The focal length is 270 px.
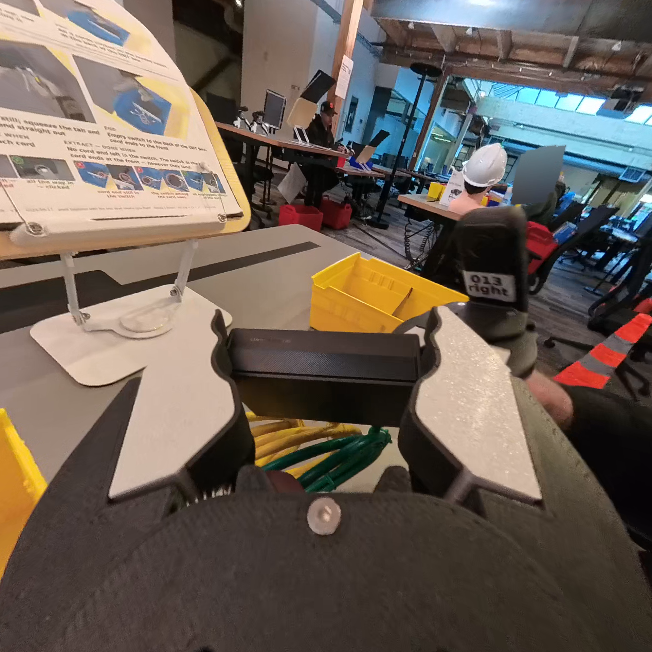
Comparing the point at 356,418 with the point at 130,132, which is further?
the point at 130,132

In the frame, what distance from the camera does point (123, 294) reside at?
476 mm

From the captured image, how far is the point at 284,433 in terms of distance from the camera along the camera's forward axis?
173 mm

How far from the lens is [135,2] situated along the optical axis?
461.5 centimetres

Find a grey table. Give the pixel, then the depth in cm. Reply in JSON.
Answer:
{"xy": [268, 282], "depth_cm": 63.0}

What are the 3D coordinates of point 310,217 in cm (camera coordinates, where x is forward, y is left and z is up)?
(294.4, 16.6, 116.4)

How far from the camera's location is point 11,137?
258mm

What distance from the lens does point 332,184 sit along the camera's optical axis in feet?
11.349

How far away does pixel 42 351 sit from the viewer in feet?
1.149

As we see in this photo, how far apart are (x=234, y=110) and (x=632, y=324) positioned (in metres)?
3.293

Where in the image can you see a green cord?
[338,458]

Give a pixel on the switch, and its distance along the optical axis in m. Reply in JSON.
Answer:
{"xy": [324, 363], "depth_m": 0.113}

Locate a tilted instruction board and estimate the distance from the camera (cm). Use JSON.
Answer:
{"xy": [106, 120], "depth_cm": 31.8}

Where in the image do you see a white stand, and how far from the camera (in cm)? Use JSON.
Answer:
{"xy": [116, 335], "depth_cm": 39.4}

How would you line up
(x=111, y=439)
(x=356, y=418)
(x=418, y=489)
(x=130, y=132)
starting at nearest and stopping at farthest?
(x=111, y=439) < (x=356, y=418) < (x=418, y=489) < (x=130, y=132)

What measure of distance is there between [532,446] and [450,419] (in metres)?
0.018

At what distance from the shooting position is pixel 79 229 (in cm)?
26.4

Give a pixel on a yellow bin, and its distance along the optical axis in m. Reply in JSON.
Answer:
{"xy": [374, 296], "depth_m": 0.630}

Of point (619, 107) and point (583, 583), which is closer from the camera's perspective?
point (583, 583)

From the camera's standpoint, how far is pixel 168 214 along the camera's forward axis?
0.341 meters

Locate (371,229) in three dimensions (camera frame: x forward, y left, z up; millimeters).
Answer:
(4056, -677, 1432)

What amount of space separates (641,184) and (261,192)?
6.610 metres

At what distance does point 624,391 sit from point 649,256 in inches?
36.21
